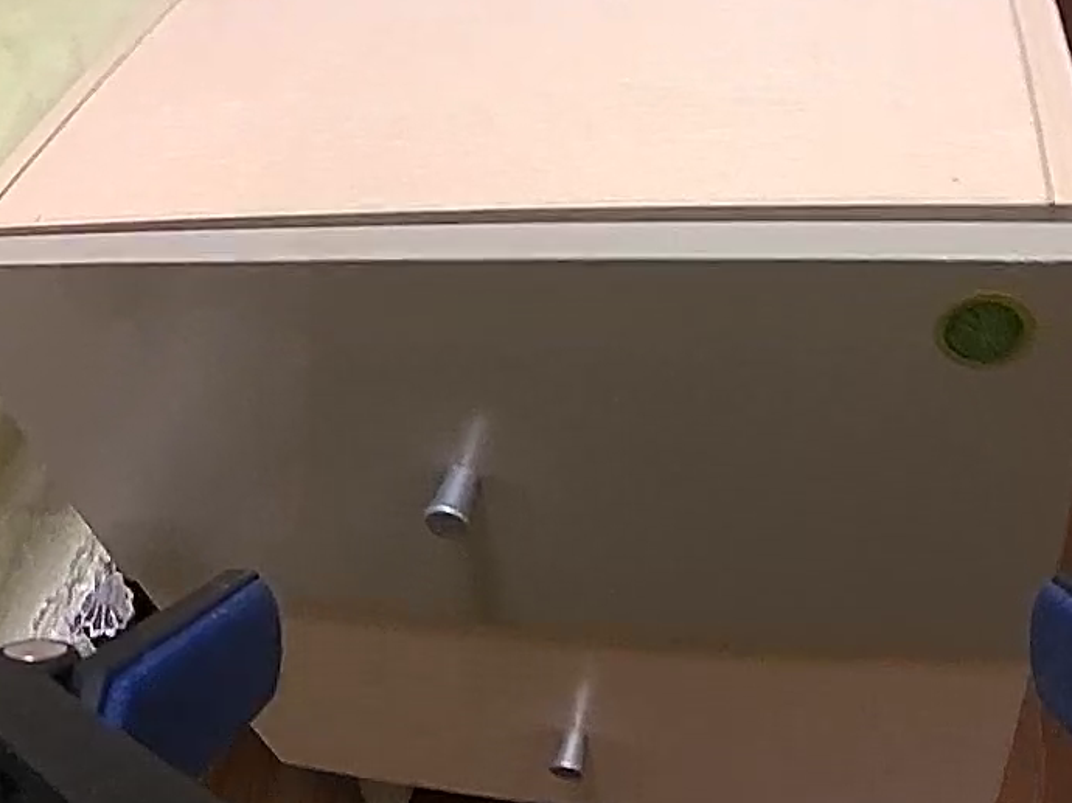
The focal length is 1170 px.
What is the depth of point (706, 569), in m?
0.400
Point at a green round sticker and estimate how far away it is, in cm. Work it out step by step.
Location: (988, 325)
Endpoints: (939, 330), (1033, 330)
Apparent size = 1033 - 939 = 94 px
True size ≈ 2.6 cm
Depth = focal length · true size / apparent size = 1170 · 2.6 / 94 = 32.4 cm
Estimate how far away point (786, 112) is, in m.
0.346
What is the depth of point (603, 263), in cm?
31.4
